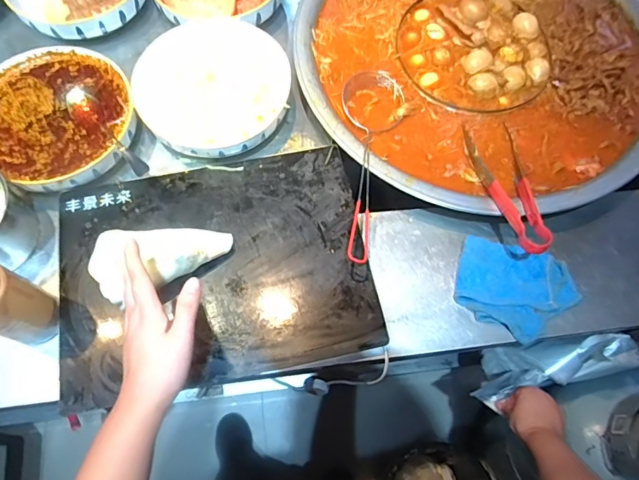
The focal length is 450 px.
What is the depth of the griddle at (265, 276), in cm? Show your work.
Opposite edges: (59, 329), (369, 267)
Real size ~ 41.7 cm
Apparent size = sqrt((369 - 59)**2 + (329 - 267)**2) = 316 px
Depth = focal length * real size / apparent size = 450 * 41.7 / 316 = 59.4 cm
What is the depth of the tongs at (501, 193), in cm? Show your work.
Opposite edges: (463, 125), (543, 252)
Real size ~ 20.3 cm
Apparent size = sqrt((543 - 463)**2 + (252 - 125)**2) = 150 px
Depth = focal length * real size / apparent size = 450 * 20.3 / 150 = 60.9 cm
